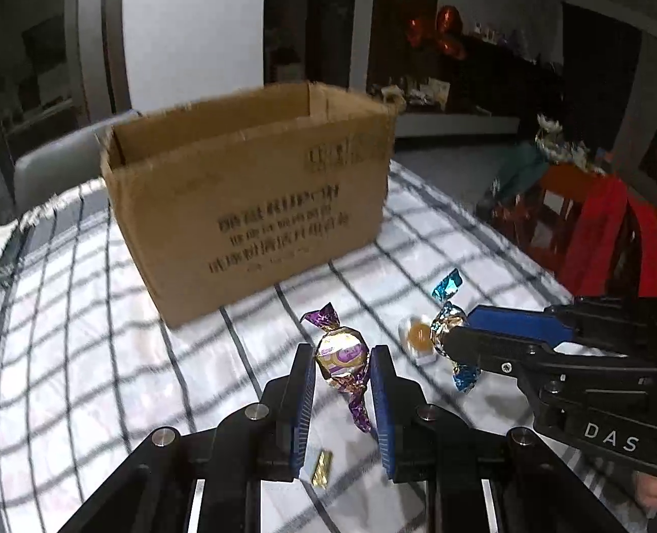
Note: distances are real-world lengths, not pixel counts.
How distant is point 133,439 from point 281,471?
0.188 metres

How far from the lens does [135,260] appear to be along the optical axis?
0.189 metres

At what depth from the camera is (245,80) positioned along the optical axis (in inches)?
46.49

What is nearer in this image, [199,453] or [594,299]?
[199,453]

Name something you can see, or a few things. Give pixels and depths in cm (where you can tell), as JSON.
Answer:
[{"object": "table", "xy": [66, 336]}, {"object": "blue candy", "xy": [447, 318], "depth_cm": 15.6}, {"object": "purple-wrapped candy", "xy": [340, 356], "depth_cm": 12.1}, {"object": "open cardboard box", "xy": [249, 199], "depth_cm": 21.4}, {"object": "orange jelly cup", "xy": [418, 336], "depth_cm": 24.1}, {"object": "grey chair", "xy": [51, 169]}]

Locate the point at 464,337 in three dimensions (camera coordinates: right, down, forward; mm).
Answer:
(64, 33, 134)

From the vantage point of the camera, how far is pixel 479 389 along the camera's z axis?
213mm

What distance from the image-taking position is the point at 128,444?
0.552 ft

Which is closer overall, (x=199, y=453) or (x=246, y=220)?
(x=199, y=453)

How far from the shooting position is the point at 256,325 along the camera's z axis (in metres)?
0.260

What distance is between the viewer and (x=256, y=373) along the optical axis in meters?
0.225

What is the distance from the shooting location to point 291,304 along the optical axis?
278 mm

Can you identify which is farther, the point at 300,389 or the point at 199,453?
the point at 300,389

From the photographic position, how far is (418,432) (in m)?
0.072

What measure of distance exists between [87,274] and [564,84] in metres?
4.862

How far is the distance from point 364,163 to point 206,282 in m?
0.164

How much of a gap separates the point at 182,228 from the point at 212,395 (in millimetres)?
123

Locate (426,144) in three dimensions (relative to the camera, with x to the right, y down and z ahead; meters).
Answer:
(0.907, -1.145, 2.654)
